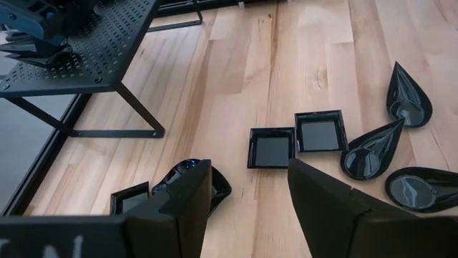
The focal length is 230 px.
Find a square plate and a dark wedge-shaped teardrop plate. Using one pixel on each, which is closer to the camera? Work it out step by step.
Square plate: at (270, 151), depth ≈ 32.1 cm
Dark wedge-shaped teardrop plate: at (366, 160), depth ≈ 27.9 cm
Compare the depths: 27.9 < 32.1
Answer: dark wedge-shaped teardrop plate
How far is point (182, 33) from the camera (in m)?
0.542
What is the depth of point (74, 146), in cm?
43.4
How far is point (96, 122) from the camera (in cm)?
45.4
